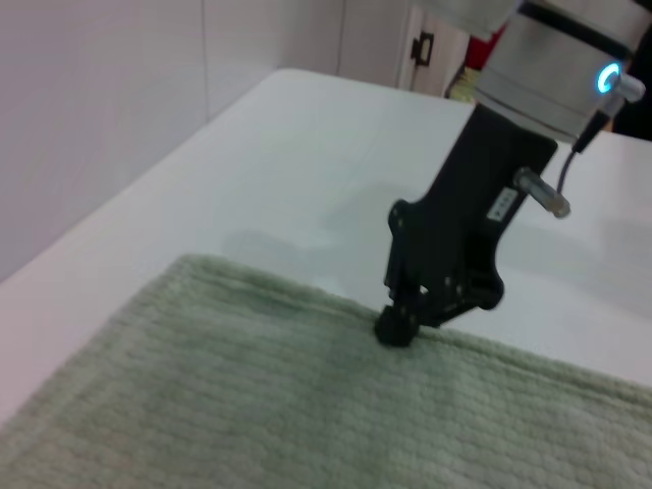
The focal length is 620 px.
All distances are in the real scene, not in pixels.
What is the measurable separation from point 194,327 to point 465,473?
16.7 cm

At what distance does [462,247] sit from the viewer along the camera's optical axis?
0.293 m

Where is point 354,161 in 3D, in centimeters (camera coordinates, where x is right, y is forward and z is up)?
(3.1, 55.0, 7.6)

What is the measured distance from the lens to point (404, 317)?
0.334 m

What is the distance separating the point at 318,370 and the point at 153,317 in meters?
0.103

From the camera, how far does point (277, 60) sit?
2.296 ft

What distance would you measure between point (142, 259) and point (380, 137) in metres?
0.274

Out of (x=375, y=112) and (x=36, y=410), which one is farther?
(x=375, y=112)

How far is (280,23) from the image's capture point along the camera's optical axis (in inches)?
26.71

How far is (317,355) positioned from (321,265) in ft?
0.285

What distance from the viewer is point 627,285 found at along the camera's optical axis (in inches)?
17.12

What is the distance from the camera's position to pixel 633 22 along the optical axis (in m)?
0.249

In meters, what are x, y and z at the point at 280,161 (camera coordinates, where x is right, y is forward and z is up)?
(-0.033, 0.539, 0.075)

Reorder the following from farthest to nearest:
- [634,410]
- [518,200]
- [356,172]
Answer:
[356,172], [634,410], [518,200]

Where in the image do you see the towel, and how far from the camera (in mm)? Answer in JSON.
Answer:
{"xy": [254, 398], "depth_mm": 326}

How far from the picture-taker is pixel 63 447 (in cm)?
29.6

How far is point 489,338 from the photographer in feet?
1.251

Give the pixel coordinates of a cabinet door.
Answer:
[376,42]
